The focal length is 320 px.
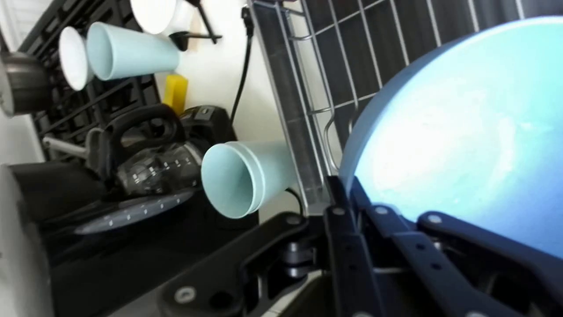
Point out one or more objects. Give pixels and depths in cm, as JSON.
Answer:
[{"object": "bowl", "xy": [453, 145], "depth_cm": 18.4}]

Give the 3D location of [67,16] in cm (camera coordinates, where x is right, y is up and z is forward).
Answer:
(-53.9, 36.0, 80.7)

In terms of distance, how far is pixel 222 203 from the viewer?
0.41 meters

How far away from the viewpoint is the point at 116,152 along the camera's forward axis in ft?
1.48

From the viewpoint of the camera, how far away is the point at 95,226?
359 millimetres

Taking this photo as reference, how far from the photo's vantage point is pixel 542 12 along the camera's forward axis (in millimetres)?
252

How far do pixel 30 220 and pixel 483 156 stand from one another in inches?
16.48

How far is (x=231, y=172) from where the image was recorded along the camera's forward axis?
1.361 feet

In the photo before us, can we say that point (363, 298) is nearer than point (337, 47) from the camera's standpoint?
Yes

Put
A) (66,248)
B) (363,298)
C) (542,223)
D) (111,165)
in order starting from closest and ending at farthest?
1. (363,298)
2. (542,223)
3. (66,248)
4. (111,165)

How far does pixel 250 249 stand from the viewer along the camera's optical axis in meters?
0.10

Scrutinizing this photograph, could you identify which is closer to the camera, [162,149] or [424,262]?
[424,262]

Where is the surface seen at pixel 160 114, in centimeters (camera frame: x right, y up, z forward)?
(-18.9, 7.1, 49.5)

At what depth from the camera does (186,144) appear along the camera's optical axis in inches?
20.75

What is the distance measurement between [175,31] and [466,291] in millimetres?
611

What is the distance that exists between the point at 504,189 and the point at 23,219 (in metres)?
0.44

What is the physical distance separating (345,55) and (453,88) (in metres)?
0.21

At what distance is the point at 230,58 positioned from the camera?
0.52 metres
